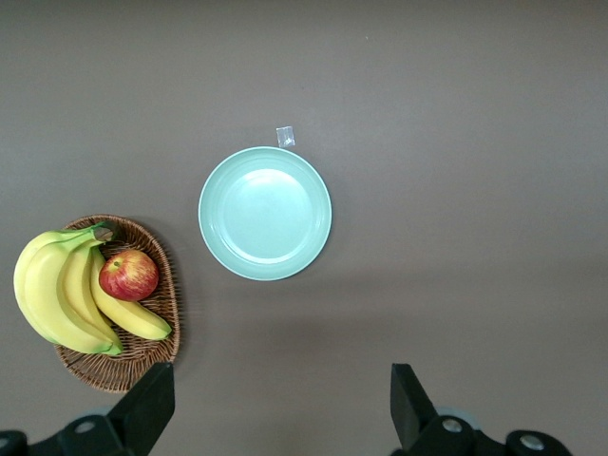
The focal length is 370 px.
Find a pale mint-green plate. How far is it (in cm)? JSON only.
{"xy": [264, 204], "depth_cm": 55.9}
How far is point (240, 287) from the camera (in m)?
0.580
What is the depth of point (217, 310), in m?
0.585
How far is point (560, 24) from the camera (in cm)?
52.0
